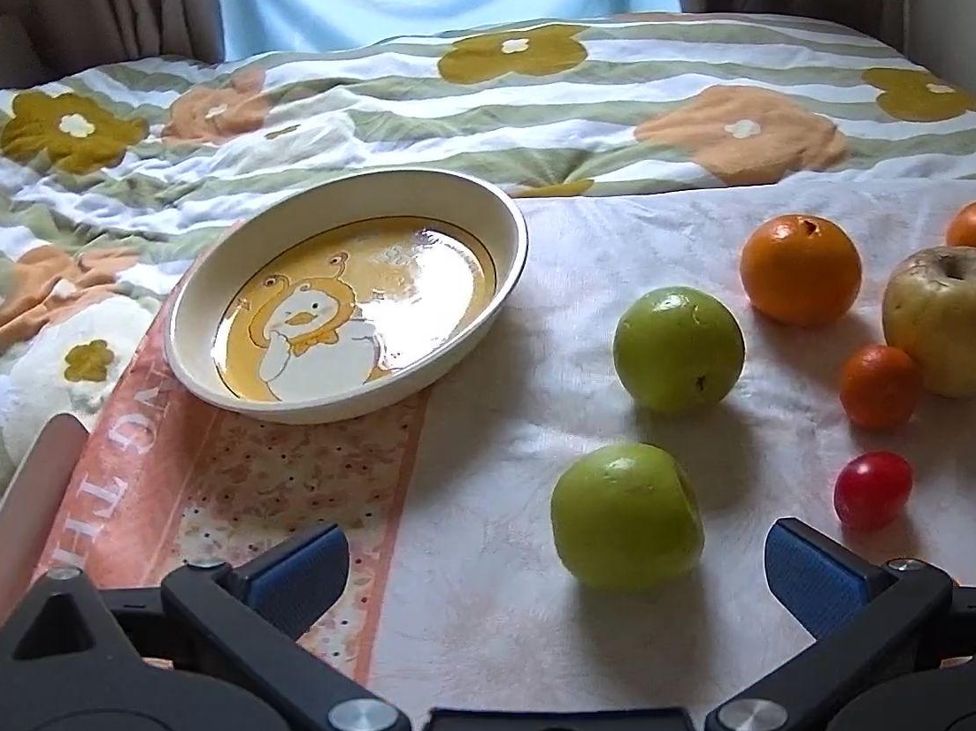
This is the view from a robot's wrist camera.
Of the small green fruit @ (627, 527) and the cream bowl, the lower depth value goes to the small green fruit.
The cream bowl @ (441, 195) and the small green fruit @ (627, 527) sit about 25 cm from each other.
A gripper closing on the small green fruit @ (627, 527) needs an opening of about 5 cm.
